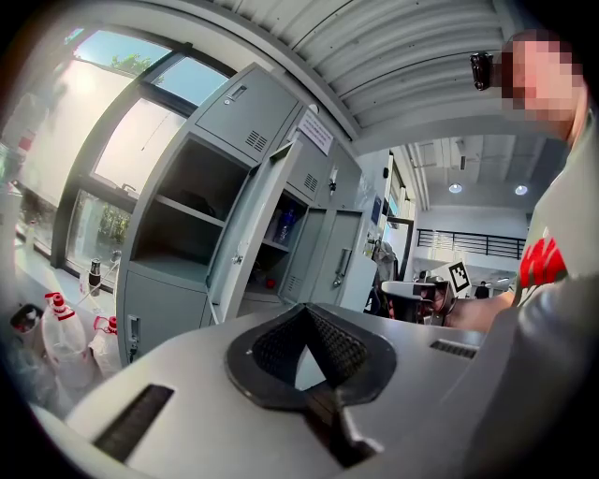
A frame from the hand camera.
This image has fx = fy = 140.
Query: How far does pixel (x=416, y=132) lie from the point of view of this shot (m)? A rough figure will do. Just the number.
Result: 1.01
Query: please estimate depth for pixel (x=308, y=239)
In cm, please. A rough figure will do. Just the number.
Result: 59
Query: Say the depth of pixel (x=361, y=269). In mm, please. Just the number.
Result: 942
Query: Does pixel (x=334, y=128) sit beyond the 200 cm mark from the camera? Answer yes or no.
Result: No
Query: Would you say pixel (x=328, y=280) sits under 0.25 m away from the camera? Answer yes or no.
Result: No
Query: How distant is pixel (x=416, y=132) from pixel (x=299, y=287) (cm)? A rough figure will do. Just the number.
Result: 181
